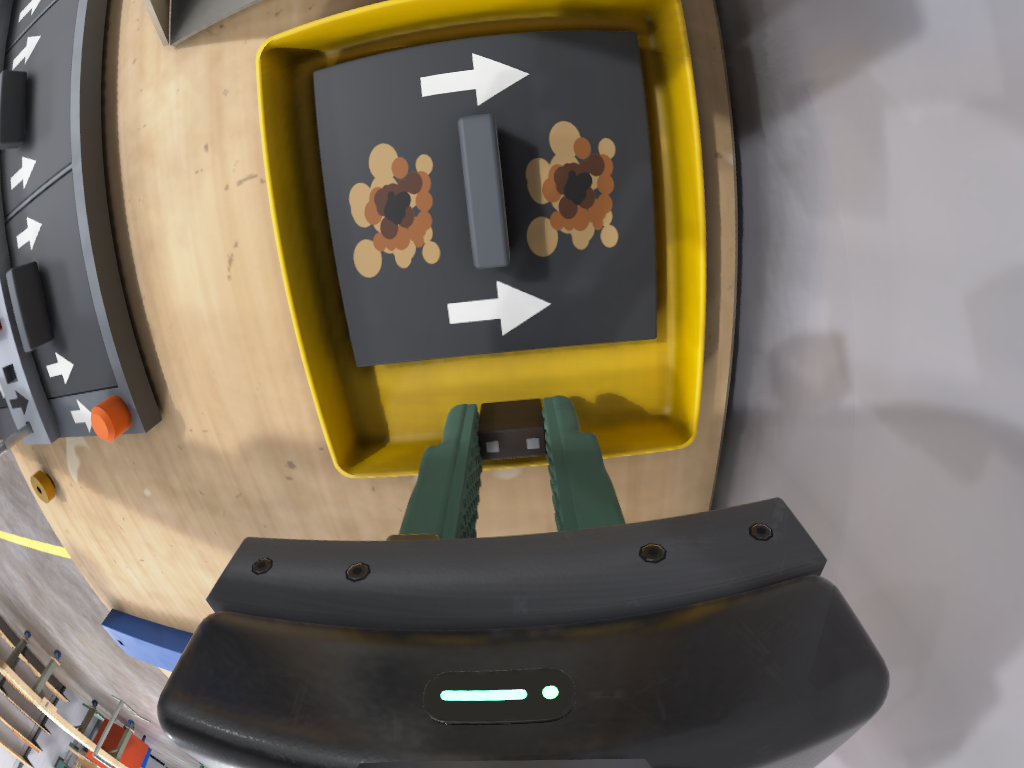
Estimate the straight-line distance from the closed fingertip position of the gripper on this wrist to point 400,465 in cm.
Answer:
5.8

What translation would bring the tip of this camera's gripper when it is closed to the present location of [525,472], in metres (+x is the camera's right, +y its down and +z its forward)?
(0.007, 0.030, 0.054)

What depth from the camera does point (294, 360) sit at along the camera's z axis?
19.3 cm

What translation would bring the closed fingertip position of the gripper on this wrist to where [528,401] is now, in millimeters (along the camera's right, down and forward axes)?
(6, -8, 4)

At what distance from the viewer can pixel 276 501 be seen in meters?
0.227

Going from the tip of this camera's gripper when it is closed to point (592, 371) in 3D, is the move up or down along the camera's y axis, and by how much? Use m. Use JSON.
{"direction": "up", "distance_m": 0.020}

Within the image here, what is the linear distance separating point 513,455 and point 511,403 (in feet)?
0.075

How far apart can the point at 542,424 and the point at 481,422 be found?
0.87 inches

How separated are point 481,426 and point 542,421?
0.84 inches

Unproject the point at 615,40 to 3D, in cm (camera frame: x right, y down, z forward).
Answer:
(3.9, -12.9, 12.6)

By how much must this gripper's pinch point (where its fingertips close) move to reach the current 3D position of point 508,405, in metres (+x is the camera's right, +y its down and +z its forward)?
(-0.001, -0.007, 0.002)

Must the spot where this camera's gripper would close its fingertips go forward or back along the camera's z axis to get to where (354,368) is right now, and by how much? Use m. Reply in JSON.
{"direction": "forward", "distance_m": 0.028}

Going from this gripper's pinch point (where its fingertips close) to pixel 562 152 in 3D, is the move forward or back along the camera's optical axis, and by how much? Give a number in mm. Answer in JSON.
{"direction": "back", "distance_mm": 19}

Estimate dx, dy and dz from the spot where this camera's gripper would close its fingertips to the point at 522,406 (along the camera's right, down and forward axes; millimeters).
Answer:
(4, -6, 0)

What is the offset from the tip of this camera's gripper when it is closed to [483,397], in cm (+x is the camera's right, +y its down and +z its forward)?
(-1.3, -0.9, 3.4)

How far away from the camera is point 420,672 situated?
4.9cm

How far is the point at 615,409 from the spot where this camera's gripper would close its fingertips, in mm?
61

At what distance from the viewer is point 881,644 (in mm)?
90

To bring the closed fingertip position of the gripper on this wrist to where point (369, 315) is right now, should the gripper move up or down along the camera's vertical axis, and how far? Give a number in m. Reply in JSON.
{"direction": "up", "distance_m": 0.043}

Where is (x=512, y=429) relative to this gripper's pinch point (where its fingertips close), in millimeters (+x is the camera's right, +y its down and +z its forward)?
(0, 1, -15)
